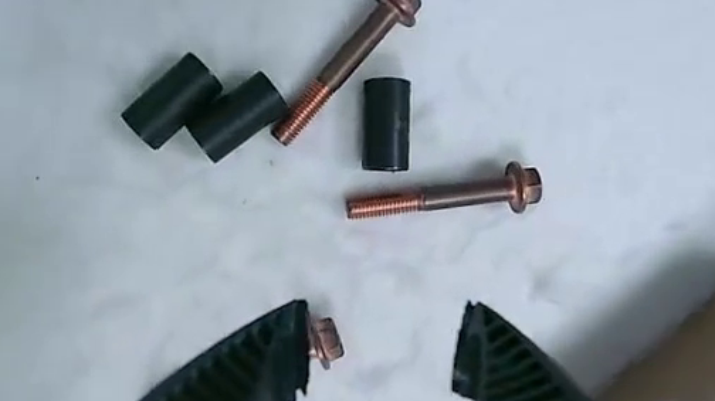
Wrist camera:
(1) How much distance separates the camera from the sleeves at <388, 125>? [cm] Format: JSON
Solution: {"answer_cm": 23.0}
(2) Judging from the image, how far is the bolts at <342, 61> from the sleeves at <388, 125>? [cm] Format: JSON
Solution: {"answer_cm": 2.9}
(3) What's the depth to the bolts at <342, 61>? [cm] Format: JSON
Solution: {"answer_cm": 23.2}
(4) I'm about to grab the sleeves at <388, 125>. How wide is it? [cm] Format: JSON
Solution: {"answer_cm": 1.7}
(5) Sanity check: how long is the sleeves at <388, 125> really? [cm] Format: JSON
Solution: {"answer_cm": 3.4}
